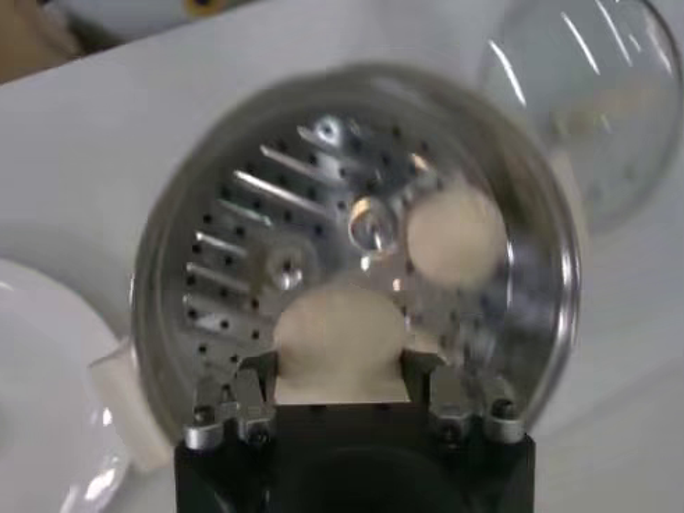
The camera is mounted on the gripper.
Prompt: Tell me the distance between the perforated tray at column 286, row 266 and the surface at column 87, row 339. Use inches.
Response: Approximately 9.5 inches.

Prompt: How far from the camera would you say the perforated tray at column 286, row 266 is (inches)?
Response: Close to 13.5 inches.

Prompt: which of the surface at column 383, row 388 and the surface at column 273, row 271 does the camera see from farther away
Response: The surface at column 273, row 271 is farther.

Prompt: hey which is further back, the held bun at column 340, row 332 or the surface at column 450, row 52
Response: My answer is the surface at column 450, row 52.

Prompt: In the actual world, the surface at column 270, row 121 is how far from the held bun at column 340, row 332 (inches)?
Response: Roughly 6.2 inches in a straight line.

